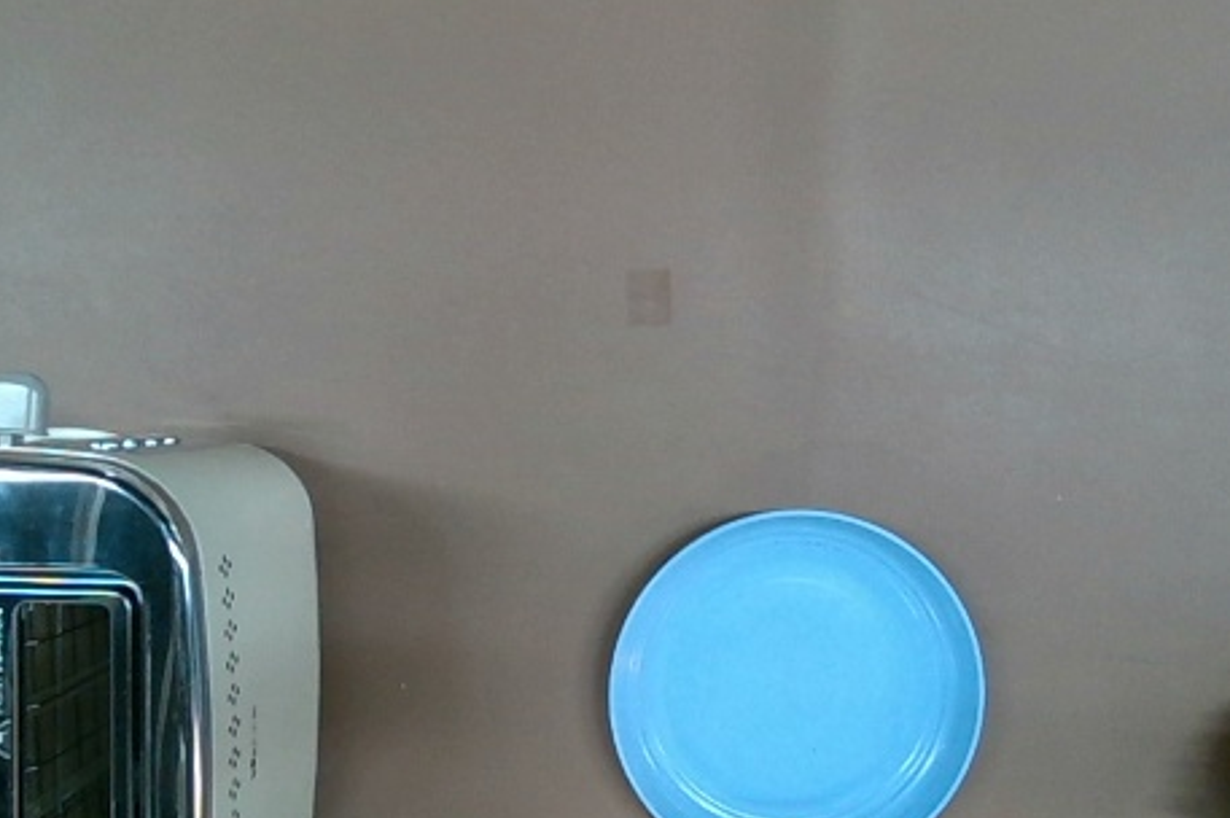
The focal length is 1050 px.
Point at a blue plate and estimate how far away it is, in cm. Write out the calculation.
Location: (800, 687)
Edge pixels: (609, 694), (983, 694)
Span in the image = 983 - 609 = 374 px
Actual span ≈ 19.9 cm
Distance from the camera = focal length · actual span / span in the image = 1050 · 19.9 / 374 = 55.9 cm
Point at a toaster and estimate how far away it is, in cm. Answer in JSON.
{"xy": [130, 579], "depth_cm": 38.9}
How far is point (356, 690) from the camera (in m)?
0.576
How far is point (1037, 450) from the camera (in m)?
0.568
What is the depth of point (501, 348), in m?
0.566
